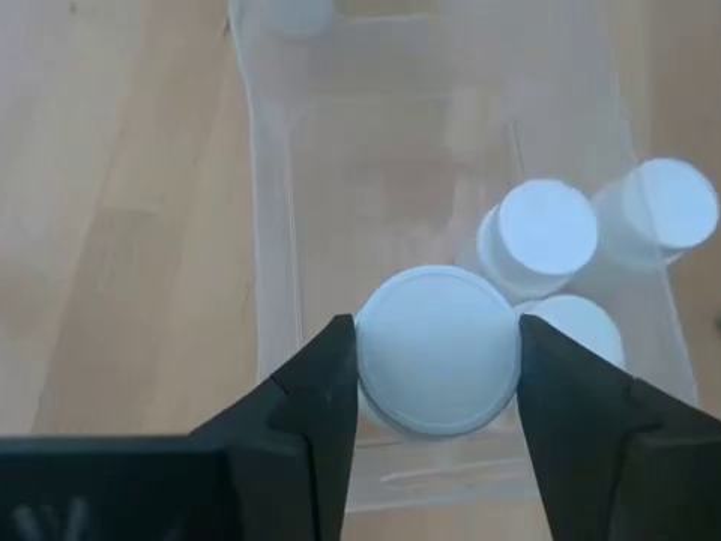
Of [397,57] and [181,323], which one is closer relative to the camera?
[181,323]

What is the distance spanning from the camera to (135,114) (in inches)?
10.15

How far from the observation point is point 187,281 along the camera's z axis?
23.4cm

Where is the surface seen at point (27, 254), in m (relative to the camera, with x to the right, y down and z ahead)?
(-0.159, -0.008, 0.237)

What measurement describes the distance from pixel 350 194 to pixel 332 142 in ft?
0.10

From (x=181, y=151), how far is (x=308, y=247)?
8.4 centimetres

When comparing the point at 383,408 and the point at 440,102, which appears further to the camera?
the point at 440,102

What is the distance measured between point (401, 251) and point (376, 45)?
12.0 centimetres

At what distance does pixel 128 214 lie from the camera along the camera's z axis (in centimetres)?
24.3

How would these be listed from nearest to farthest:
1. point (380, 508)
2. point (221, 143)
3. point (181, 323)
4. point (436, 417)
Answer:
point (436, 417) < point (380, 508) < point (181, 323) < point (221, 143)

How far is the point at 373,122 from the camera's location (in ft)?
0.84

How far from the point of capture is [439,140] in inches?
10.04

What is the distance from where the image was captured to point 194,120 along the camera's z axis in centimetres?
25.7

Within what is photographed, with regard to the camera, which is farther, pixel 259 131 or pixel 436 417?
pixel 259 131

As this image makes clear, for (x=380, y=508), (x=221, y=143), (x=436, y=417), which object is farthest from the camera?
(x=221, y=143)

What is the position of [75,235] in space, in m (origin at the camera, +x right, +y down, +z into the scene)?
(-0.137, -0.017, 0.240)

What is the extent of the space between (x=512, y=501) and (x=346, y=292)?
11.9 cm

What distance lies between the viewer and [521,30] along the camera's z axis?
274 mm

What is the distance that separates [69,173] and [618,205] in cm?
25.2

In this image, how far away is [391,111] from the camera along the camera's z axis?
259 mm

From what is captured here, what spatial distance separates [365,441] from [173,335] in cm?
10.0

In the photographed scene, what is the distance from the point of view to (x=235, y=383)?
8.74 inches

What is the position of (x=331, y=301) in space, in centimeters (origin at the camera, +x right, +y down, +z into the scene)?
(-1.4, 1.5, 23.2)
